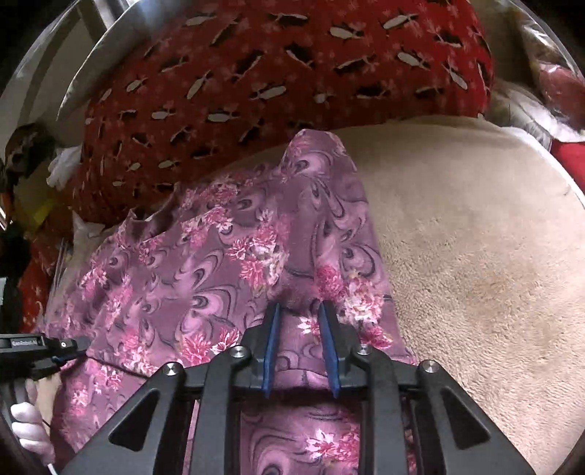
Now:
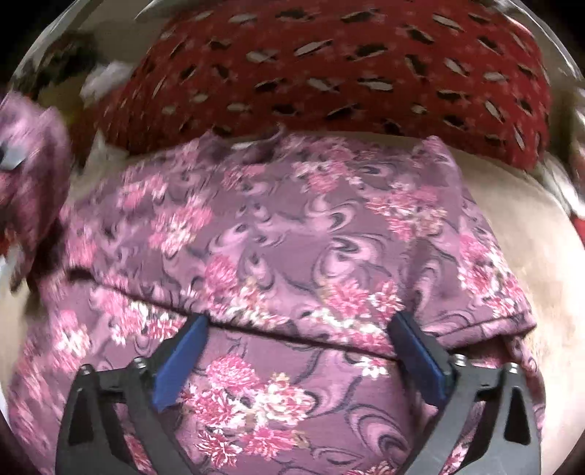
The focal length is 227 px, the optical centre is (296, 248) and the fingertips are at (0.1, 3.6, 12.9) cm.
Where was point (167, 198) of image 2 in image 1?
[110, 282]
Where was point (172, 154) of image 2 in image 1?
[112, 237]
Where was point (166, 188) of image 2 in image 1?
[106, 274]
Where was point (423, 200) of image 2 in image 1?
[279, 235]
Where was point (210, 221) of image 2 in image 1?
[130, 297]
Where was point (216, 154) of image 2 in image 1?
[135, 232]
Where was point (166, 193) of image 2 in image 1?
[108, 278]
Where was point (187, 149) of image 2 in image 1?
[120, 230]
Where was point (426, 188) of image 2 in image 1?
[283, 216]
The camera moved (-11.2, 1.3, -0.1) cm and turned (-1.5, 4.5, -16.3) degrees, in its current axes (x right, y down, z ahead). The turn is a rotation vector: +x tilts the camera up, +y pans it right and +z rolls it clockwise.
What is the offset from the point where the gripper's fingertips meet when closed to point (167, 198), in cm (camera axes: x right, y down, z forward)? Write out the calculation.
Match in image 1: (110, 282)
Lens distortion: too large to triangulate
Depth: about 17.3 cm
Right of the camera: about -11.4 cm
Down from the camera: about -4.4 cm
From the fingertips = (right, down, depth) - fingertips = (-11.4, -4.4, 17.3) - (0.1, 3.6, 12.9) = (-11.5, -8.0, 4.4) cm
If I closed now, would that point be between the fingertips? no
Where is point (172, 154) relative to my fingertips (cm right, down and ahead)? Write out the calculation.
Match in image 1: (112, 237)
Lens distortion: too large to triangulate
Depth: about 21.4 cm
Right of the camera: about -14.1 cm
Down from the camera: about -10.8 cm
From the fingertips = (right, down, depth) - fingertips = (-14.1, -10.8, 21.4) - (0.1, 3.6, 12.9) = (-14.2, -14.4, 8.5) cm
If I closed now, would that point be between the fingertips? no
